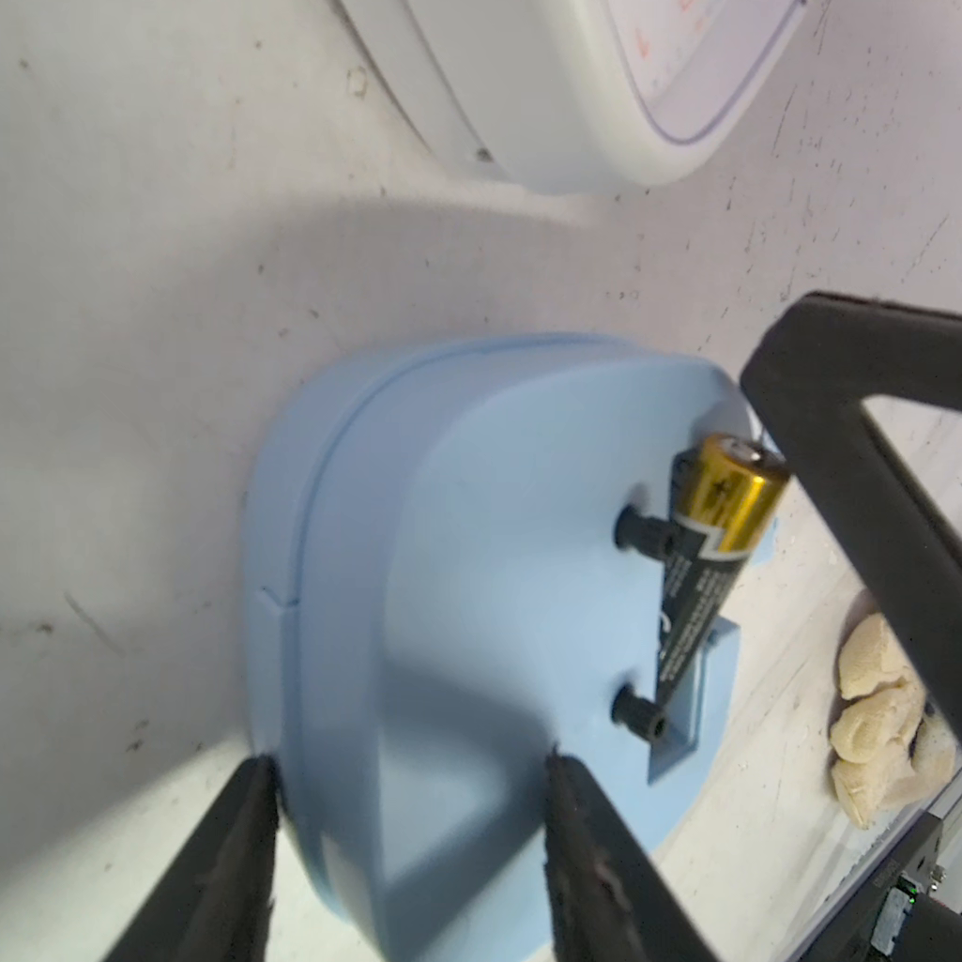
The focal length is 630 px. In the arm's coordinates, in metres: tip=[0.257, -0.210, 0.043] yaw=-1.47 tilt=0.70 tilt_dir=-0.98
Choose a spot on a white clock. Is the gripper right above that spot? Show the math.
White clock: at (577, 20)
Where the gripper would land: (417, 794)
Error right in the picture ~ 0.012 m
Error up in the picture ~ 0.098 m
Picture right, in the arm's axes = (cos(yaw), sin(yaw)) = (cos(-1.47), sin(-1.47)) = (0.101, -0.995)
Picture up, in the arm's axes = (-sin(yaw), cos(yaw)) = (0.995, 0.101)
Move = error right * picture right + error up * picture up = 0.012 * (0.101, -0.995) + 0.098 * (0.995, 0.101) = (0.099, -0.002) m
Target = tip + move = (0.257, -0.210) + (0.099, -0.002) = (0.356, -0.212) m
Length of the move = sqrt(0.099**2 + (-0.002)**2) = 0.099 m
Lined up (within 0.02 m)? 0.099 >= 0.02, so no
